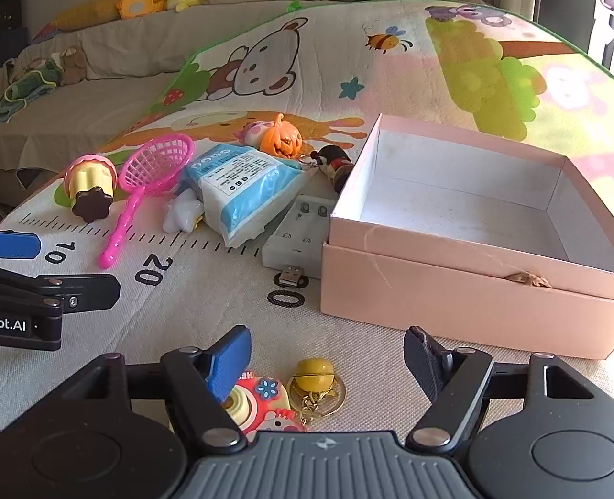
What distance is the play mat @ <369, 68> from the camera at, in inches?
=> 20.5 inches
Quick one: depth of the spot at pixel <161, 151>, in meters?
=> 0.335 meters
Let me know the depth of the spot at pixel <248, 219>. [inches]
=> 9.7 inches
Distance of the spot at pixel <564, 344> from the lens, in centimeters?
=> 16.7 centimeters
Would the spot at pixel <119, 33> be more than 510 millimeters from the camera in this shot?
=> Yep
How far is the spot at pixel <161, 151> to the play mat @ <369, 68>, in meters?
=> 0.365 meters
